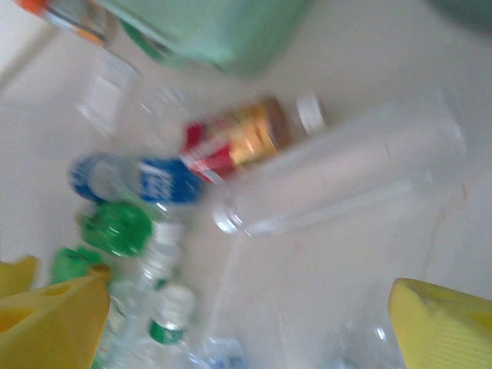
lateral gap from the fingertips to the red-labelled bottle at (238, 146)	0.8 cm to the left.
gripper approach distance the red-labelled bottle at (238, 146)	17.4 cm.
